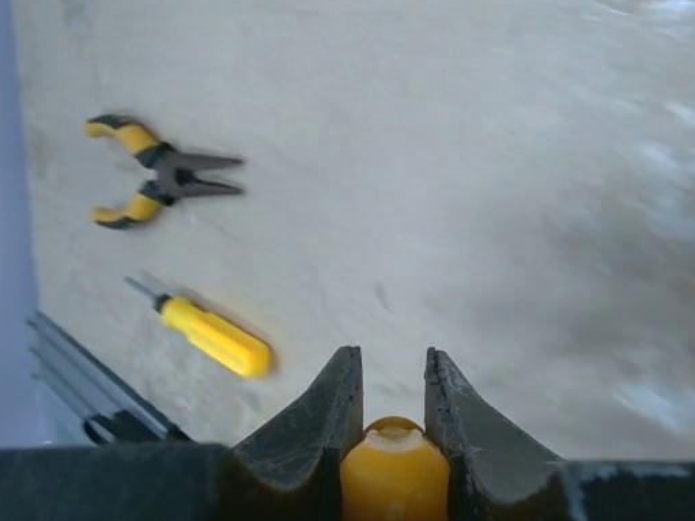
Estimate how far pixel <70, 332> lies from pixel <562, 298> in the physical scene. Answer in a sentence. Answer: My estimate is 46.3 cm.
Not the pixel distance, the real one: how far is pixel <23, 57> from pixel <453, 38>? Tell me briefly. Answer: Around 44.7 cm, point to point.
What's the spatial distance between pixel <450, 157> and pixel <386, 456>? Tell me briefly. Answer: About 13.7 cm apart.
